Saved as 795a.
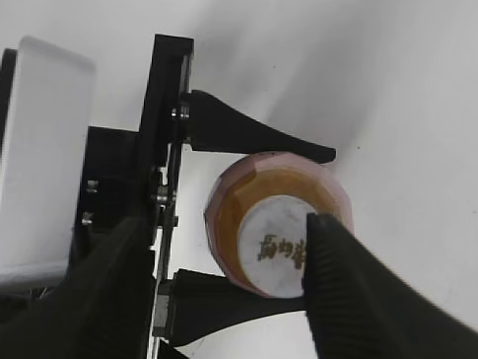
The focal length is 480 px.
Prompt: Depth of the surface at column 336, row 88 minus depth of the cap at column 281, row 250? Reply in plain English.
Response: Compared with the cap at column 281, row 250, the surface at column 336, row 88 is farther from the lens by 204 mm.

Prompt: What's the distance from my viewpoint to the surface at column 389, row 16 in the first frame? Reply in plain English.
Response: Measured from the camera, the surface at column 389, row 16 in the first frame is 340 mm away.

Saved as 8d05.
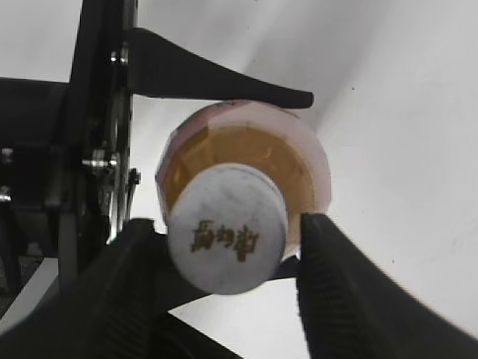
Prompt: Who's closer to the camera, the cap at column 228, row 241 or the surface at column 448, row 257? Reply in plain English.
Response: Checking the cap at column 228, row 241 against the surface at column 448, row 257, the one with less depth is the cap at column 228, row 241.

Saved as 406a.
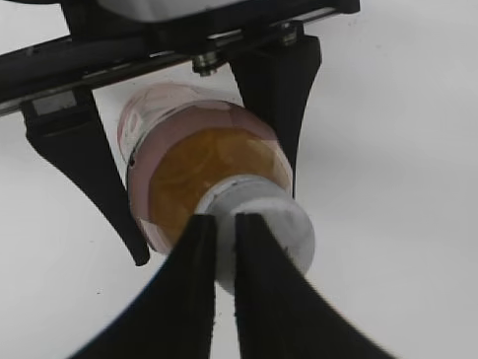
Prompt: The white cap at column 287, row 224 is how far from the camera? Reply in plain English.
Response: From the viewpoint of this photo, the white cap at column 287, row 224 is 117 mm away.

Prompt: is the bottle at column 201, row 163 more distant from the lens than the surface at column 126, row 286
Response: No.

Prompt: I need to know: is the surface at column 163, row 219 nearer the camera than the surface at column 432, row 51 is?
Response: Yes.

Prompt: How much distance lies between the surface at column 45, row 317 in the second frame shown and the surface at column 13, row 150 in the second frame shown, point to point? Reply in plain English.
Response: From the surface at column 45, row 317 in the second frame shown to the surface at column 13, row 150 in the second frame shown it is 84 mm.

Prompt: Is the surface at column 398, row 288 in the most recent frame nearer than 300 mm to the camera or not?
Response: No.

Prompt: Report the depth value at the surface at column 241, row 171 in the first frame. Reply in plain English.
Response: Measured from the camera, the surface at column 241, row 171 in the first frame is 190 mm away.

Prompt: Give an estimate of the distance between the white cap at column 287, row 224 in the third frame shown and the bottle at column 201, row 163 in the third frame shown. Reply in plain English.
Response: The straight-line distance between the white cap at column 287, row 224 in the third frame shown and the bottle at column 201, row 163 in the third frame shown is 39 mm.

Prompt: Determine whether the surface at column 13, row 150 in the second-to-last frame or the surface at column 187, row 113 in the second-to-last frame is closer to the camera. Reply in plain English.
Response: Of the two, the surface at column 13, row 150 in the second-to-last frame and the surface at column 187, row 113 in the second-to-last frame, the one nearest the camera is the surface at column 13, row 150 in the second-to-last frame.

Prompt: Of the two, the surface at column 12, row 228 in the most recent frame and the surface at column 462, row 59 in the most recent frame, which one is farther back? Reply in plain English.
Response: From the camera's viewpoint, the farther of the surface at column 12, row 228 in the most recent frame and the surface at column 462, row 59 in the most recent frame is the surface at column 462, row 59 in the most recent frame.

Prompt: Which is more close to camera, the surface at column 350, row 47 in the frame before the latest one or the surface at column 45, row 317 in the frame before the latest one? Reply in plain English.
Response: Of the surface at column 350, row 47 in the frame before the latest one and the surface at column 45, row 317 in the frame before the latest one, the one in front from the camera's view is the surface at column 45, row 317 in the frame before the latest one.

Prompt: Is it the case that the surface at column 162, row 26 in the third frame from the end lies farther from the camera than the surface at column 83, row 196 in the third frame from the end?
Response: Yes.

